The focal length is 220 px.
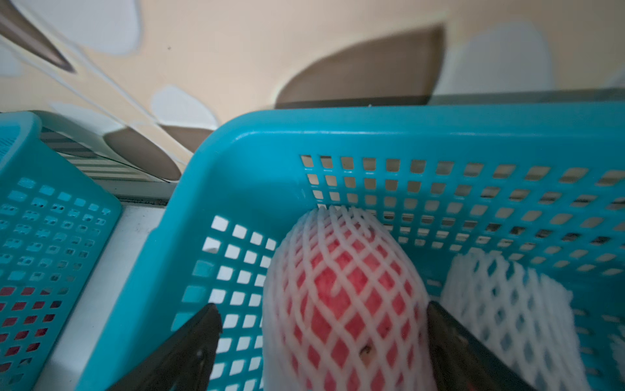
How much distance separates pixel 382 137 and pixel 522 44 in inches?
2.43

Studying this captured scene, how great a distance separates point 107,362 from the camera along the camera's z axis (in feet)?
0.25

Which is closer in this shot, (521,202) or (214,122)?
(521,202)

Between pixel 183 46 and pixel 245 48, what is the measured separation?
0.108ft

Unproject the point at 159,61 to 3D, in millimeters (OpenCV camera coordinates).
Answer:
(-86, -66, 118)

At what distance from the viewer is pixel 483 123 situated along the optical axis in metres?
0.08

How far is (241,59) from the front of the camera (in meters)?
0.11

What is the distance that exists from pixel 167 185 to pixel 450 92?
0.30 m

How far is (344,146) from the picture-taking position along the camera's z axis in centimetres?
9.8

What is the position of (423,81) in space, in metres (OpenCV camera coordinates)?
(0.051, -0.049, 0.104)

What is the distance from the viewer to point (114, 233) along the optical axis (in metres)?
0.25

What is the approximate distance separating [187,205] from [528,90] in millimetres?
161

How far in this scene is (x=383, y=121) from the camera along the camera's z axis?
8.8cm

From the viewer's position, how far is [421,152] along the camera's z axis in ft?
0.30

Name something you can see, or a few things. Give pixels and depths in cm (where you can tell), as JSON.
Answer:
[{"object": "foam net", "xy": [340, 230]}, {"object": "netted apple", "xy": [337, 287], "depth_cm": 8.9}]

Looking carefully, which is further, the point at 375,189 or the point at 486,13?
the point at 375,189

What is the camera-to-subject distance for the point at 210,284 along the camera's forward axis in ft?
0.37
